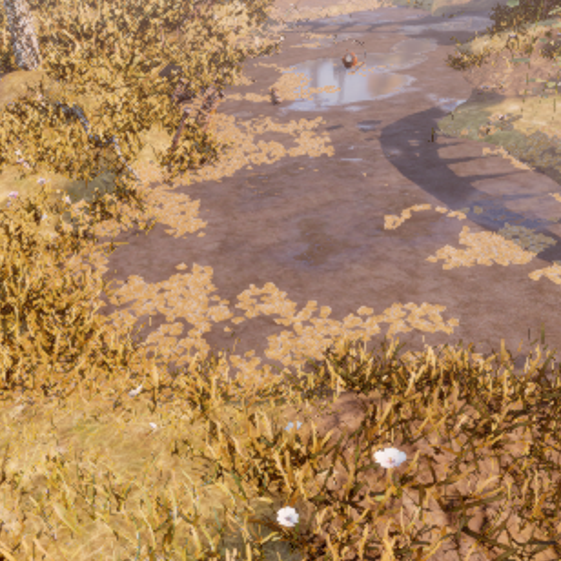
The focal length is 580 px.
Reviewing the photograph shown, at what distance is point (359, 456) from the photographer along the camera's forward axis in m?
4.72

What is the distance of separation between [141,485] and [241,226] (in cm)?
603

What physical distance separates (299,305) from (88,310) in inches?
112

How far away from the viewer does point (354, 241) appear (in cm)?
934

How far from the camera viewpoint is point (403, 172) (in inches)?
454

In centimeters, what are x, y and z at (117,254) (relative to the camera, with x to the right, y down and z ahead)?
(-271, -43, 936)

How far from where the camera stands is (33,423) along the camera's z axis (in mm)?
5685

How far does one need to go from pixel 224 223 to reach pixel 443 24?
16.8 meters

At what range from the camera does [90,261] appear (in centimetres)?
916

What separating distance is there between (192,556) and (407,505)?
1.67m

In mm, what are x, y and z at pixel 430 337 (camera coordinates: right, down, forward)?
(1739, 698, 7246)

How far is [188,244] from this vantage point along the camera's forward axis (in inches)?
374

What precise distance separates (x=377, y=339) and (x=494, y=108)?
8738 mm

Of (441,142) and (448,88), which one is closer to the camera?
(441,142)

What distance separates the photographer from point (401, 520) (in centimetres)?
408

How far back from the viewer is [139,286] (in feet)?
27.7

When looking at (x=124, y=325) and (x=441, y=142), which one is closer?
(x=124, y=325)

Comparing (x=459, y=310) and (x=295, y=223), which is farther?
(x=295, y=223)

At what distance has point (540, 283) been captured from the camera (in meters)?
8.15

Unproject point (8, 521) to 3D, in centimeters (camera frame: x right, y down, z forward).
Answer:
(-226, 200, 449)

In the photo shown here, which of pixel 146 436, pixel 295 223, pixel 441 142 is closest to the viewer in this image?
pixel 146 436

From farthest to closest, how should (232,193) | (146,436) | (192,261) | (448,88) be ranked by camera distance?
(448,88) → (232,193) → (192,261) → (146,436)

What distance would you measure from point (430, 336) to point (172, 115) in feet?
30.3
